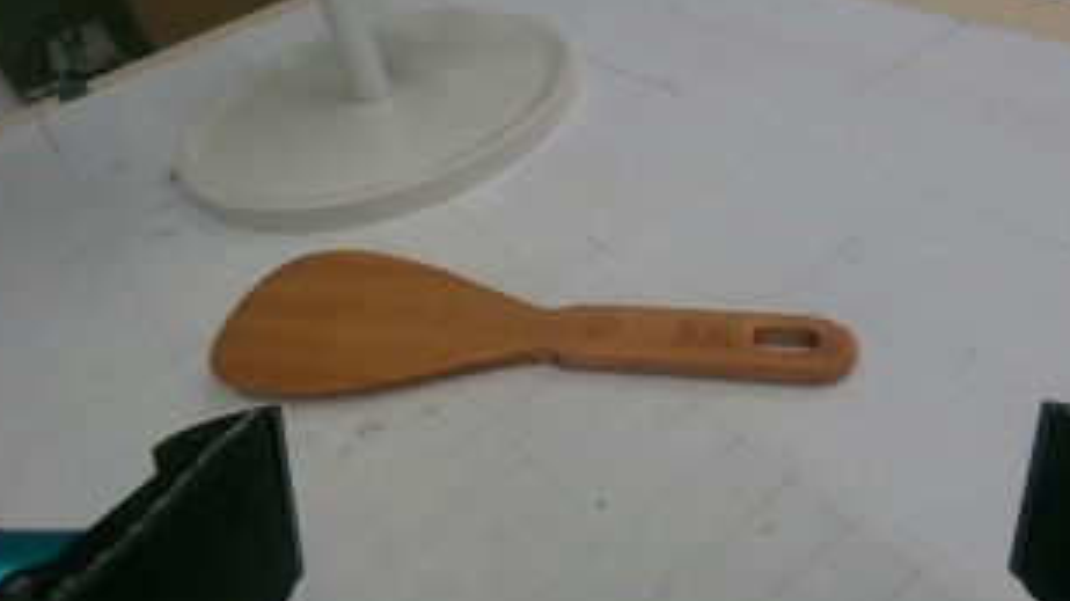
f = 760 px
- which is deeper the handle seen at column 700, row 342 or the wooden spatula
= wooden spatula
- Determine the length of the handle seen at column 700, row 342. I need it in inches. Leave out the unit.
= 3.6
